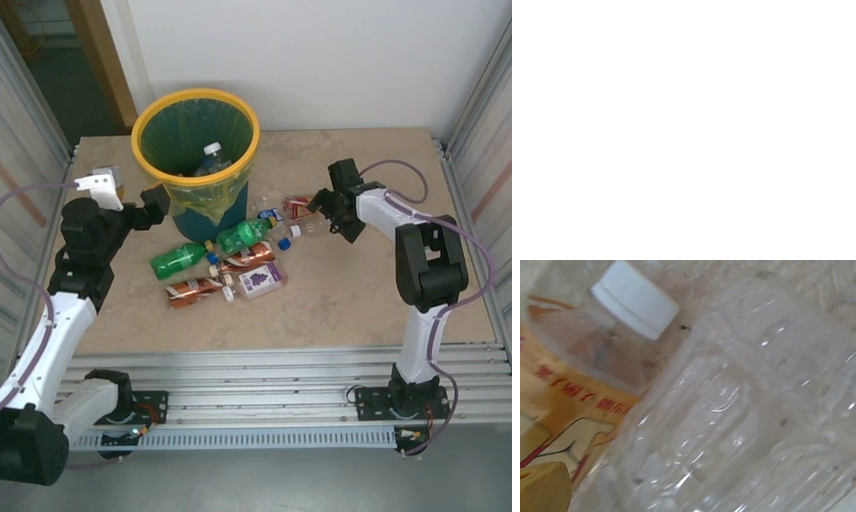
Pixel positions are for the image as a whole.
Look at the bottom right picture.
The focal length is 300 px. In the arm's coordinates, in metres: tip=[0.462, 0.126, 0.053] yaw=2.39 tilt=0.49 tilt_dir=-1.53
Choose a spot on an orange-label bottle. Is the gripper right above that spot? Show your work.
Orange-label bottle: at (567, 378)
Going straight down, the gripper lands at: (748, 441)
Gap right in the picture ~ -0.046 m
Gap up in the picture ~ 0.030 m
Picture right, in the arm's axes = (cos(yaw), sin(yaw)) = (cos(2.39), sin(2.39)) = (-0.731, 0.683)
Picture up, in the arm's axes = (-sin(yaw), cos(yaw)) = (-0.683, -0.731)
Move = gap right * picture right + gap up * picture up = -0.046 * (-0.731, 0.683) + 0.030 * (-0.683, -0.731) = (0.013, -0.053) m
Goal = tip + move = (0.462, 0.126) + (0.013, -0.053) = (0.475, 0.073) m
Distance to move = sqrt(0.013**2 + (-0.053)**2) = 0.055 m
Lined up (within 0.02 m)? 0.055 >= 0.02, so no
